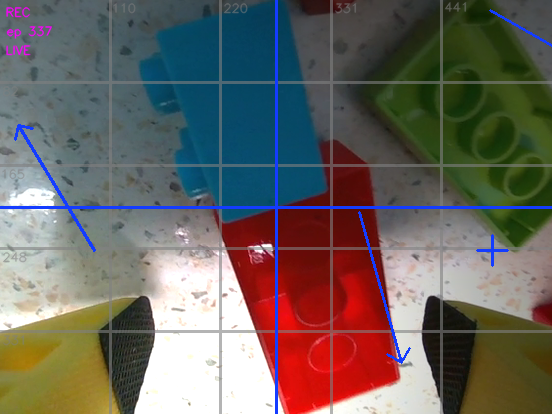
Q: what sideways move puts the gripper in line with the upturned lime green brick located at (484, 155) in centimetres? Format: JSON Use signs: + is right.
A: {"right_cm": 5}
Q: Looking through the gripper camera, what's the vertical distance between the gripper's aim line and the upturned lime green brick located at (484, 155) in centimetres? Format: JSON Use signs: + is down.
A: {"down_cm": -4}
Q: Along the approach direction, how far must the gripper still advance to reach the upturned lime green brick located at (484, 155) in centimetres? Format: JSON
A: {"value_cm": 2}
